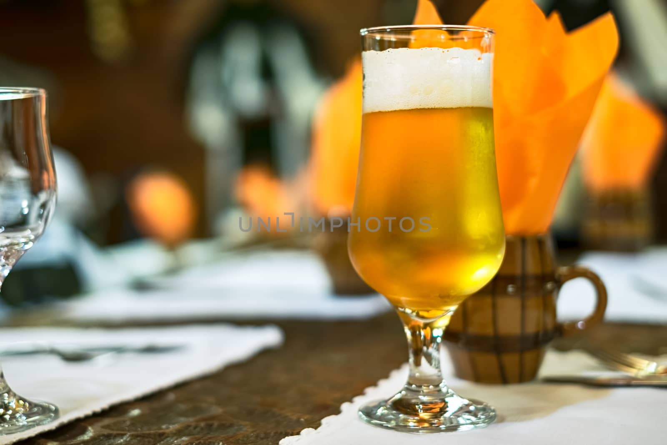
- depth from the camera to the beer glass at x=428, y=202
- 0.510 m or so.
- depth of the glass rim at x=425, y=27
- 0.503 m or so.
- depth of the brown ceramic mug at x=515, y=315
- 0.566 m or so.
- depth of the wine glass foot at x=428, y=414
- 0.501 m or so.
